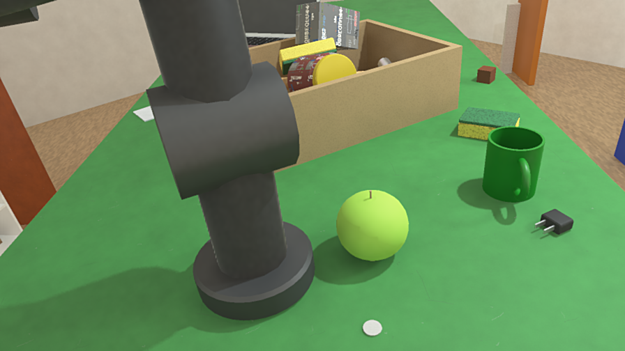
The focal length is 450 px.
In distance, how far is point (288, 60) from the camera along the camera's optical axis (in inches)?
33.17

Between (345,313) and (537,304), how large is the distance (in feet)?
0.64

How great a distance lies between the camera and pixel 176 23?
351 mm

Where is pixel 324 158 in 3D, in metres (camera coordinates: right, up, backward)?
(0.020, 0.028, -0.746)

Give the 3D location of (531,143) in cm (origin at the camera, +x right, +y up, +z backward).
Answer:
(29.4, 4.3, -60.2)

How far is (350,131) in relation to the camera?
0.76 m

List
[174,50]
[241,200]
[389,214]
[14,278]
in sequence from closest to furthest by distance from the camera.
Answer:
[174,50] < [241,200] < [389,214] < [14,278]

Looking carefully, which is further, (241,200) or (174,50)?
(241,200)

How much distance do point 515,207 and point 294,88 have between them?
1.388 ft

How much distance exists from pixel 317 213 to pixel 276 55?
453 mm

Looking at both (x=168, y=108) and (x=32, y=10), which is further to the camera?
(x=32, y=10)

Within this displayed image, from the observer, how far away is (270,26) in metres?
1.39

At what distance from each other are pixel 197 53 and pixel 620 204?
1.790ft

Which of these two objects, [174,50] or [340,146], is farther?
[340,146]

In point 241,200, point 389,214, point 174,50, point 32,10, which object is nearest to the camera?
point 174,50

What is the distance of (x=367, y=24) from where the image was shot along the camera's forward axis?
100.7 centimetres

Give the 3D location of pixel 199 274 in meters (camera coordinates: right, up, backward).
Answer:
(-0.123, -0.109, -0.490)

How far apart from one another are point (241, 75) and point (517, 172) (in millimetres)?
382

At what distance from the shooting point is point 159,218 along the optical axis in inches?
25.56

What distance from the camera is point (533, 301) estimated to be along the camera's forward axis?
457 millimetres

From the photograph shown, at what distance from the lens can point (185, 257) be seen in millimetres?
570

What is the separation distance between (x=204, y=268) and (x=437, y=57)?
0.54 m

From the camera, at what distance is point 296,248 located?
1.674 ft
